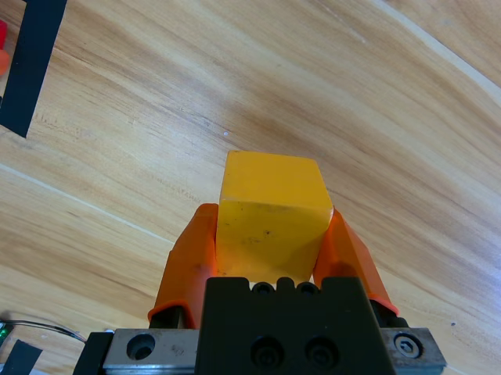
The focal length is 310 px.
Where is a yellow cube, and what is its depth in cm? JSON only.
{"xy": [275, 206], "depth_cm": 11.8}
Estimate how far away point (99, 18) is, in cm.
18.3
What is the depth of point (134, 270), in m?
0.260
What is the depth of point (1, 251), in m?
0.249
